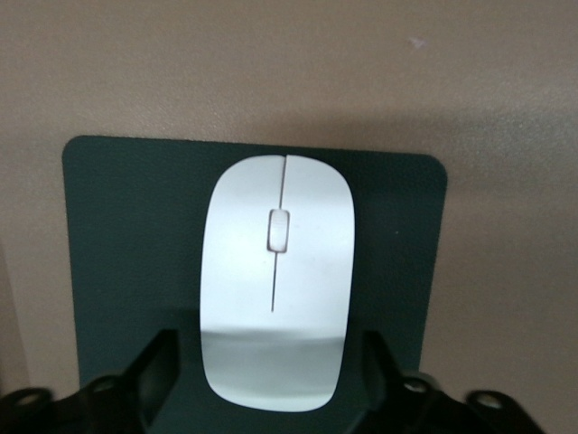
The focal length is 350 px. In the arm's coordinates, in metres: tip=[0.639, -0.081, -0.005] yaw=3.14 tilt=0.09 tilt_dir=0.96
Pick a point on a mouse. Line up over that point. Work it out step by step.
Mouse: pixel (275, 285)
Spot straight below the gripper: (269, 353)
Gap right in the image ≈ 0.006 m
Gap up in the image ≈ 0.042 m
Image right, in the arm's axes = (cos(yaw), sin(yaw)) = (cos(3.14), sin(3.14)) = (-1.000, 0.002)
Image up, in the arm's axes = (-sin(yaw), cos(yaw)) = (-0.002, -1.000)
Move = gap right · image right + gap up · image up = 0.006 · (-1.000, 0.002) + 0.042 · (-0.002, -1.000) = (-0.006, -0.042) m
Target = tip + move = (0.639, -0.081) + (-0.006, -0.042) = (0.633, -0.123) m
Distance to move = √((-0.006)² + (-0.042)²) = 0.042 m
Lined up before moving (within 0.02 m)? 0.042 ≥ 0.02, so no
